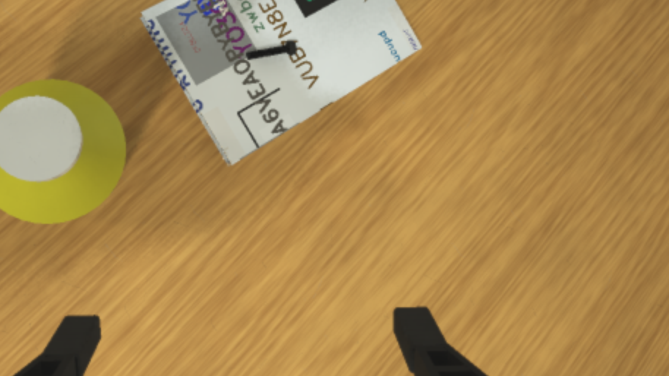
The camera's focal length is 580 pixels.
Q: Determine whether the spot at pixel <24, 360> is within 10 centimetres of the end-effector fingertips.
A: No
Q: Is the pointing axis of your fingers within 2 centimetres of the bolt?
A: No
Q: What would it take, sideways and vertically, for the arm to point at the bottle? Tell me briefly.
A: Approximately 7.1 centimetres left and 2.9 centimetres up.
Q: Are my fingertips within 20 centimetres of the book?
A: No
